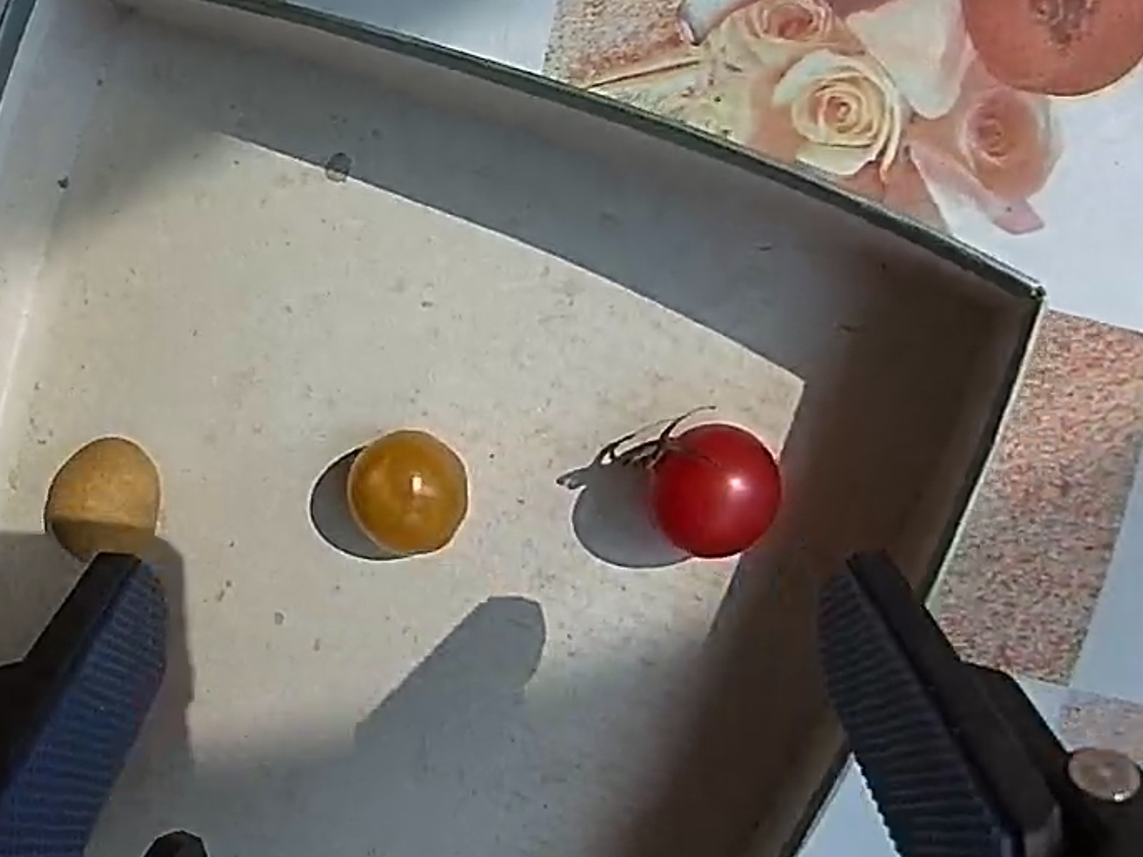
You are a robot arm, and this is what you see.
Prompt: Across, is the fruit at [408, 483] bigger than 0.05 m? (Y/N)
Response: N

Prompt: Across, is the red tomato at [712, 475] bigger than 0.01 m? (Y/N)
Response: Y

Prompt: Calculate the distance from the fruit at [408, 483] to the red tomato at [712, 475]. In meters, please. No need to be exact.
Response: ~0.05 m

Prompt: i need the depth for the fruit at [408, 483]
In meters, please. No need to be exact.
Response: ~0.18 m

